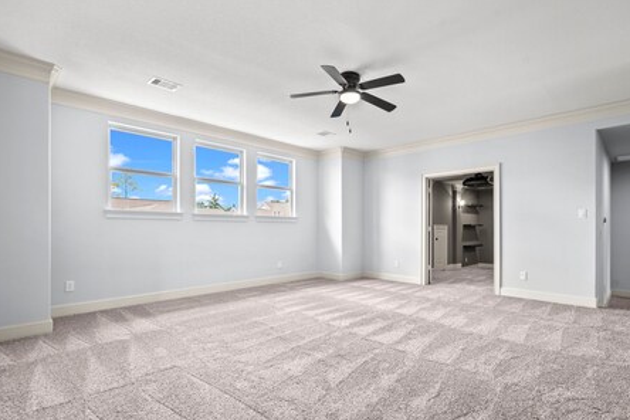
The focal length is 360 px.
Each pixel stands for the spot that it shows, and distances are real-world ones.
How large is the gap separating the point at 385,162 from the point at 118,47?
16.8 feet

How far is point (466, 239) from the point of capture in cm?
1067

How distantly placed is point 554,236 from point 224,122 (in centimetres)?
533

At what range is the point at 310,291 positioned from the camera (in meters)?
6.04

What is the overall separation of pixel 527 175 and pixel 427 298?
2.47 metres

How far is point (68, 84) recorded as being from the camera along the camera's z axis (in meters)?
4.61

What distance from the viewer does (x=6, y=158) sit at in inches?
150

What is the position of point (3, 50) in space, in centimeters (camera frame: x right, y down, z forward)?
(-291, -149, 378)

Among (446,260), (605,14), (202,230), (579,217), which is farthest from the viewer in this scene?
(446,260)

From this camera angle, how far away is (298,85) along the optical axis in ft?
14.0

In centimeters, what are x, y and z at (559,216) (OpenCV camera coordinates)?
(361, 10, 492)

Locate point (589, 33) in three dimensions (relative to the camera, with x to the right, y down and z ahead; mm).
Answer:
(2359, -1505, 2933)

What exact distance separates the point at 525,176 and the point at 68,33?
19.1 ft

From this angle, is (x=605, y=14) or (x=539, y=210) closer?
(x=605, y=14)

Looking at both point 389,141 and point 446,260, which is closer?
point 389,141

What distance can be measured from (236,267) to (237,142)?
7.17 feet

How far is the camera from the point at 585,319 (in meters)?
3.90

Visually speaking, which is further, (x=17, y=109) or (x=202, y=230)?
(x=202, y=230)

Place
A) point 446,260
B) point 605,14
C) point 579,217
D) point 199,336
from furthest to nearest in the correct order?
1. point 446,260
2. point 579,217
3. point 199,336
4. point 605,14

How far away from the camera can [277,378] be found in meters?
2.57

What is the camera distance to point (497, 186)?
18.6ft

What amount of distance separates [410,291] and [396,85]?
341cm

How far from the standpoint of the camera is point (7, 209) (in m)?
3.78
